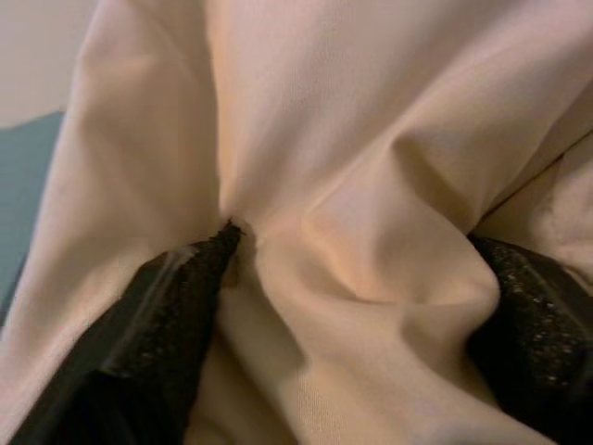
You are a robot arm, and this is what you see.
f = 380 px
**Is the gap between the camera and the spot at pixel column 88, row 206 smaller than 4 cm?
Options: Yes | No**
No

**Find the depth of the spot at pixel column 430, row 168.
Options: 14 cm | 8 cm**
8 cm

**depth of the spot at pixel column 272, row 260
Options: 9 cm | 17 cm**
9 cm

**How far is it from the spot at pixel column 430, row 168 over to the spot at pixel column 272, row 260?
Options: 2 cm | 4 cm**
4 cm

**Where along the depth axis is the spot at pixel column 337, row 130, counting from the camera?
Options: 8 cm | 14 cm**
8 cm

**Distance between the spot at pixel column 88, row 206 and the spot at pixel column 273, row 40 please
Options: 6 cm | 12 cm**
6 cm

